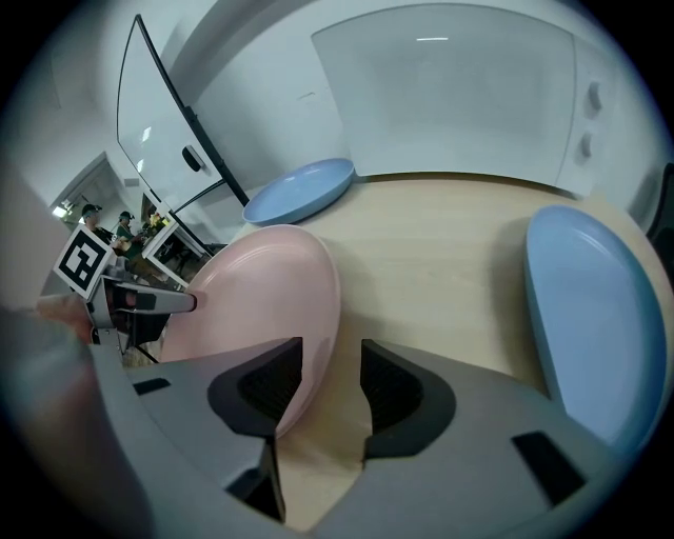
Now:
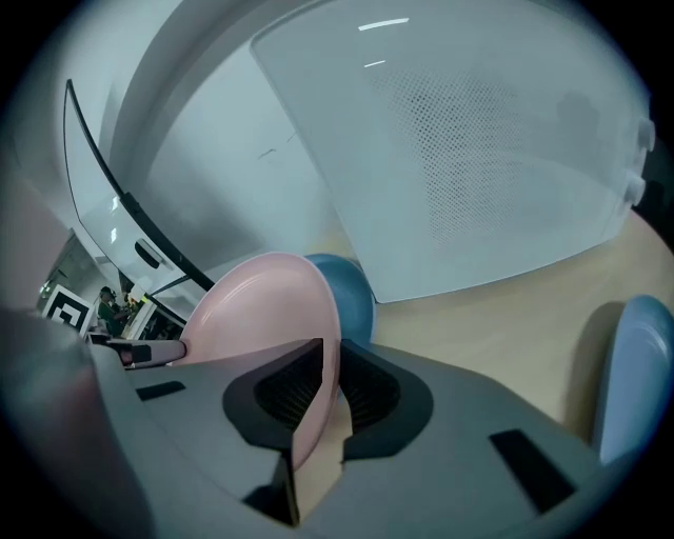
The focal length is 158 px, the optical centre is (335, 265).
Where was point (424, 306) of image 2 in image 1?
[386, 183]
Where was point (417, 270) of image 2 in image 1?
[376, 146]
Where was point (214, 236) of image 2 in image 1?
[246, 163]
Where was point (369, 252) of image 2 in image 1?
[349, 130]
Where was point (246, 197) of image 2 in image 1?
[282, 130]
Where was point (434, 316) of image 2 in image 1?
[390, 187]
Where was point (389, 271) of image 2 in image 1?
[360, 145]
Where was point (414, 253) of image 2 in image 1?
[373, 133]
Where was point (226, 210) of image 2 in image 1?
[263, 139]
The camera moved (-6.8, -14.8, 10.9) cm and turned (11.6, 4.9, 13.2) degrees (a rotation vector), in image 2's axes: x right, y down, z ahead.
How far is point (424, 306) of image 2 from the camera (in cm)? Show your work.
In image 1: (386, 183)
Lens distortion: too large to triangulate
Depth ≈ 16.8 cm
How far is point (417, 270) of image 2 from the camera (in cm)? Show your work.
In image 1: (376, 146)
Lens distortion: too large to triangulate
Depth ≈ 13.5 cm
